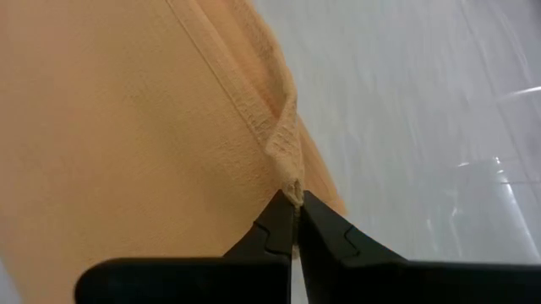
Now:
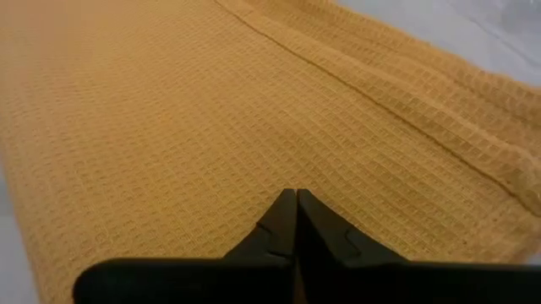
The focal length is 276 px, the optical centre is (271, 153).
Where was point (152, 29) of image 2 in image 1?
out of view
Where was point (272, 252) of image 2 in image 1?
on the gripper
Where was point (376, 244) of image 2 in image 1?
on the gripper
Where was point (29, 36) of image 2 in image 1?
out of view
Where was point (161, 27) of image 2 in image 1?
out of view
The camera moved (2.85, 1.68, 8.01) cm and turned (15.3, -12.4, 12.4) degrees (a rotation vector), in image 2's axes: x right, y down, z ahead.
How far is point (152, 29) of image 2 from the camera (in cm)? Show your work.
Match in image 1: out of view, so can't triangulate
Depth by eye ≈ 16.6 cm
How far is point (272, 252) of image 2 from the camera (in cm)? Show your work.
Match in image 1: it moves with the camera, so can't triangulate
Depth by eye ≈ 6.0 cm
